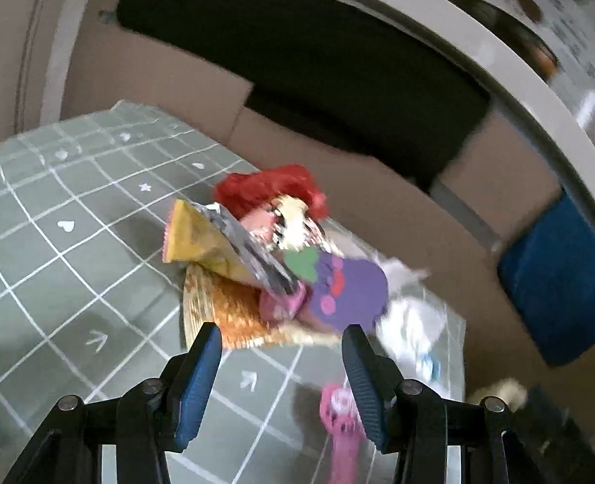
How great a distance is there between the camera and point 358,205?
41.2 centimetres

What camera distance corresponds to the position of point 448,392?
27.6cm

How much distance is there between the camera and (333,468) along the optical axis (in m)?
0.141

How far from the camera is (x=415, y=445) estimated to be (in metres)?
0.051

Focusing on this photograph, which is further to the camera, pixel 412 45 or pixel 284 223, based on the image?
pixel 412 45

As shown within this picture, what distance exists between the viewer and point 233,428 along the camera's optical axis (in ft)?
0.489

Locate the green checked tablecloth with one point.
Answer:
[15,272]

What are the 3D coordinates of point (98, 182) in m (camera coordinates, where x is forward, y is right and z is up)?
(0.231, -0.188, 0.058)

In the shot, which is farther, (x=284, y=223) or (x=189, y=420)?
(x=284, y=223)

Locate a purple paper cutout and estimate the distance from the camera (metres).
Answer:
(347, 292), 0.232 metres

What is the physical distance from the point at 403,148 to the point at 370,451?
332 millimetres

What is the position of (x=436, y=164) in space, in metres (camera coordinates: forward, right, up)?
(0.342, 0.179, 0.099)

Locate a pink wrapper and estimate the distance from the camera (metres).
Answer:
(342, 436), 0.164 metres

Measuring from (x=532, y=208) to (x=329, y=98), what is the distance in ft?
1.067

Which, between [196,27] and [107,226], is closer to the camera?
[107,226]

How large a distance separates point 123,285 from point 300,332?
139 millimetres

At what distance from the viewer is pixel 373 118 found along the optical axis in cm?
34.1

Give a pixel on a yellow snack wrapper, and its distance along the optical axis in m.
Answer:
[202, 239], 0.189 m

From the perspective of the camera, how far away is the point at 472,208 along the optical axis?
0.361m

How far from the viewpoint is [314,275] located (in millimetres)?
219

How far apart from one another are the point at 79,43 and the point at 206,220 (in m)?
0.647
